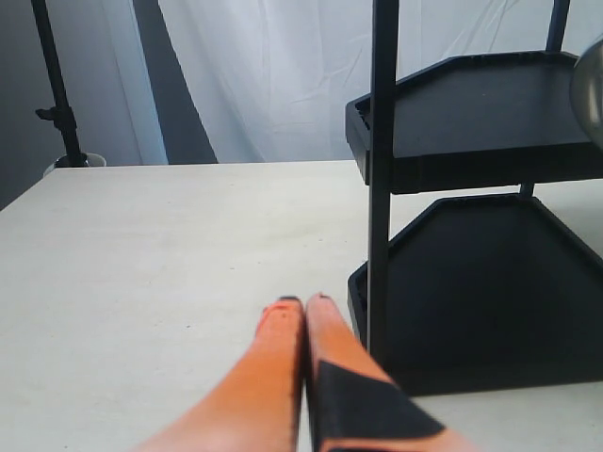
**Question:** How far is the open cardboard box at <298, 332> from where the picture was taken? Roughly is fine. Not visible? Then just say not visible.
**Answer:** not visible

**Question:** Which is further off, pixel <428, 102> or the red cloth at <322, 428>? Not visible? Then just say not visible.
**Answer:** not visible

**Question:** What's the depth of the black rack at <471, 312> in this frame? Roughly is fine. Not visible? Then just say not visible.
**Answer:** 15 inches

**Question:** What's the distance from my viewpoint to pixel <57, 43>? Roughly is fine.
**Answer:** 36 inches

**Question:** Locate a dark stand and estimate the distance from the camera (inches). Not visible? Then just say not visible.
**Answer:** <57, 94>, 30 inches

